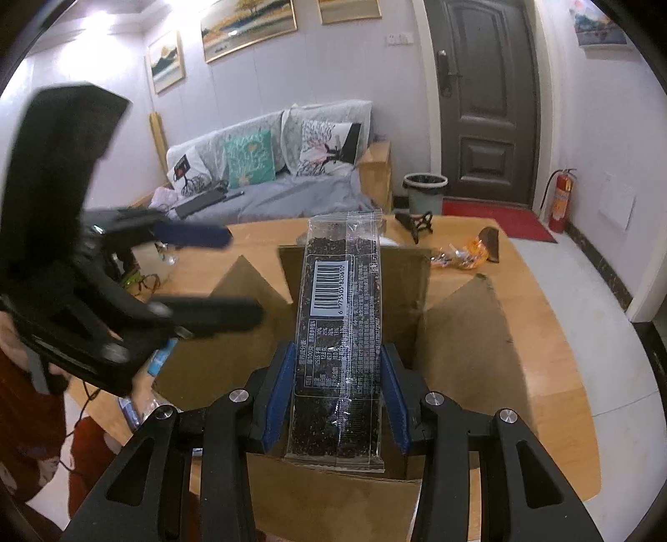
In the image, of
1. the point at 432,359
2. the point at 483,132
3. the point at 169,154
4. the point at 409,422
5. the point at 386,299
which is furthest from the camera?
the point at 169,154

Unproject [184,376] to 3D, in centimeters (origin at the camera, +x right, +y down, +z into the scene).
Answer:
(-10.0, 6.2, 14.4)

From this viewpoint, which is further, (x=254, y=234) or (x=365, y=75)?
(x=365, y=75)

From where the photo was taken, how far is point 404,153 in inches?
61.83

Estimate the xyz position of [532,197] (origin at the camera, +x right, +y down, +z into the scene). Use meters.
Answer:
(1.739, -0.758, 1.636)

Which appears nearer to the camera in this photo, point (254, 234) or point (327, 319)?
point (327, 319)

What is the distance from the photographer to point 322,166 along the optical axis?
1482 mm

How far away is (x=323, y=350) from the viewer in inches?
4.68

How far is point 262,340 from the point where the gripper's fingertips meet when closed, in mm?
112

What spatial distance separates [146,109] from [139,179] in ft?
2.330

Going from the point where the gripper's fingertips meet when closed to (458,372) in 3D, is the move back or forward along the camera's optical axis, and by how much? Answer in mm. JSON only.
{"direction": "forward", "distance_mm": 38}

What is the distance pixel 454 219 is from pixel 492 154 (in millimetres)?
1575

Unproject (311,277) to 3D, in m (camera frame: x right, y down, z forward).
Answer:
(-0.011, -0.004, 0.137)

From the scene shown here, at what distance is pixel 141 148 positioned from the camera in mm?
1563

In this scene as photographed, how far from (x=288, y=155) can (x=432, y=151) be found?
3.287 ft

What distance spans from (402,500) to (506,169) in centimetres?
230.2

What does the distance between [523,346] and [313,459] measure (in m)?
0.369

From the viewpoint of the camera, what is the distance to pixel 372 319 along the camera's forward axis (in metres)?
0.123

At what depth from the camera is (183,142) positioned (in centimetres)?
174.4

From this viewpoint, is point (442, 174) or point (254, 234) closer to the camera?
point (254, 234)

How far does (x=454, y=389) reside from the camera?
0.161 meters

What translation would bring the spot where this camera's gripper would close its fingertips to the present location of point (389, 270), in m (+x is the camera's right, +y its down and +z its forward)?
(0.049, -0.049, 0.092)

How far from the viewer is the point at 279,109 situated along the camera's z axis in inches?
59.24

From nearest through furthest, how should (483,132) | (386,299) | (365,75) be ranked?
(386,299) → (365,75) → (483,132)

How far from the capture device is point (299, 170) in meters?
1.551

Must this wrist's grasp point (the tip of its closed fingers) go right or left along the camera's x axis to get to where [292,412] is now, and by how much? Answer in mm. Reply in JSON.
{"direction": "left", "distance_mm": 20}

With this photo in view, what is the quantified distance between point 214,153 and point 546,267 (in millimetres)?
2429
